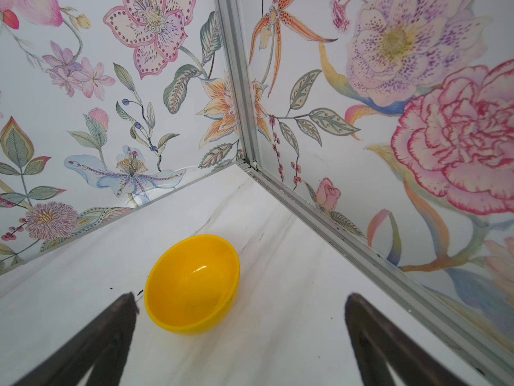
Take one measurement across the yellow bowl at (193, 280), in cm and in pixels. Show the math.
True span ≈ 11.3 cm
Edges: (182, 333), (200, 235)
Span in the image = √((200 - 182)² + (333 - 235)²) = 100 px
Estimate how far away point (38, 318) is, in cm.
31.4
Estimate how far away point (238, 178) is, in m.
0.49
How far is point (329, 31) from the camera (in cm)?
26.8
